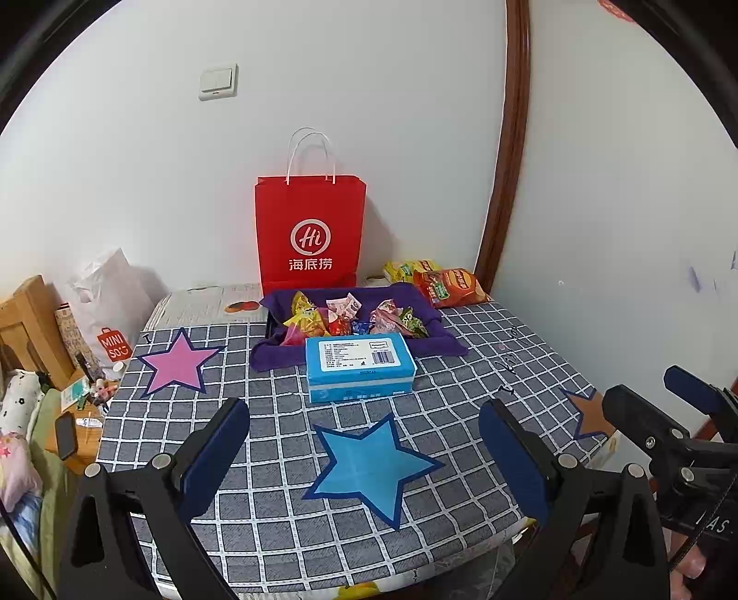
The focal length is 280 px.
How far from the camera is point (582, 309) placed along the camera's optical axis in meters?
0.572

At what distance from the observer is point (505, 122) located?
2.034ft

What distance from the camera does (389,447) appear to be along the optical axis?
34.2cm

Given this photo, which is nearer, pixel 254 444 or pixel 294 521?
pixel 294 521

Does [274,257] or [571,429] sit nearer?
[571,429]

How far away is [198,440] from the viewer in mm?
75

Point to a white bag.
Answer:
(110, 313)

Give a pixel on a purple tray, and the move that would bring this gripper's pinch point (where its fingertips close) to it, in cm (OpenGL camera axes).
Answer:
(437,344), offset (13.3, -0.8, -37.0)

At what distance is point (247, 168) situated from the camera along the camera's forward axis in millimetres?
543

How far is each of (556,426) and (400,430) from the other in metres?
0.268

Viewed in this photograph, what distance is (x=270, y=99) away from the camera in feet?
1.511

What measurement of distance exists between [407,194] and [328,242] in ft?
0.922

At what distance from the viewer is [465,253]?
0.871 metres

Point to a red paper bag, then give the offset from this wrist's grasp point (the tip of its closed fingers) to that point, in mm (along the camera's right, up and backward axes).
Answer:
(312, 235), offset (-110, 214, -438)

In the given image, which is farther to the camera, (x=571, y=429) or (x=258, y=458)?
(x=571, y=429)

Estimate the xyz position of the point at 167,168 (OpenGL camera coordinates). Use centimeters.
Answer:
(-45.9, 35.4, -46.6)

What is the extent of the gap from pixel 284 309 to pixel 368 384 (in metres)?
0.286

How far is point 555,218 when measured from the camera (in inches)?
23.86

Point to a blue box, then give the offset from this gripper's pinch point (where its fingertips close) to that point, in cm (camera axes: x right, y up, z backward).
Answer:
(359, 366), offset (-0.7, -3.0, -26.3)

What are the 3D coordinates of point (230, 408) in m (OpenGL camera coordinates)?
(-0.051, -0.033, -0.095)

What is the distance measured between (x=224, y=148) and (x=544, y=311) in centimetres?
93.8
